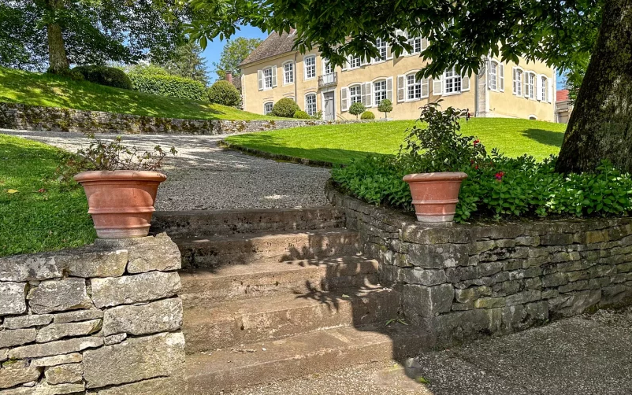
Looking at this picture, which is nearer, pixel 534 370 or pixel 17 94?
pixel 534 370

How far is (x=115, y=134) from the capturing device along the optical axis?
15592 mm

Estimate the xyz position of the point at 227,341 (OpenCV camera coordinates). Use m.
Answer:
(-0.63, 1.03, 3.20)

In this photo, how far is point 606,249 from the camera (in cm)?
428

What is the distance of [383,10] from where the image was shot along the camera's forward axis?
579 centimetres

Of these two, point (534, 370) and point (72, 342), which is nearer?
point (72, 342)

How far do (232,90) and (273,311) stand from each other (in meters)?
26.4

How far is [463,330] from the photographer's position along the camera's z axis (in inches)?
144

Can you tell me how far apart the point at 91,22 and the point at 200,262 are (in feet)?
58.5

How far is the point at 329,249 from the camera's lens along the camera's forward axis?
4388 millimetres

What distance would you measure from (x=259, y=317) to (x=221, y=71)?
54.2 meters

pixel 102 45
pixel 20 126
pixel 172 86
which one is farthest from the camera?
pixel 172 86

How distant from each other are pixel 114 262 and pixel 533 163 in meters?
5.31

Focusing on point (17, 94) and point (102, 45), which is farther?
point (102, 45)

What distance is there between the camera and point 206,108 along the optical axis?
2225cm

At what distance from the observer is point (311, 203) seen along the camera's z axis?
5.54 meters

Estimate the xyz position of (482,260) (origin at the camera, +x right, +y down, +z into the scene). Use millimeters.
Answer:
(1406, 528, 3702)

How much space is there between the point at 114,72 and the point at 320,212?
20.2m

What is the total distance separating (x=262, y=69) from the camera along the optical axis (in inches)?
1383

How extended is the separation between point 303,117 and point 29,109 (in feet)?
47.8

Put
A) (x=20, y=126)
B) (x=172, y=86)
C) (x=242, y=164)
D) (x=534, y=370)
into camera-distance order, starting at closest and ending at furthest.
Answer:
(x=534, y=370) < (x=242, y=164) < (x=20, y=126) < (x=172, y=86)

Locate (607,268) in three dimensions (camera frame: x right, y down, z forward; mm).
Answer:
(2884, 707, 4307)

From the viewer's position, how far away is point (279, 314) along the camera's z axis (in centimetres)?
336
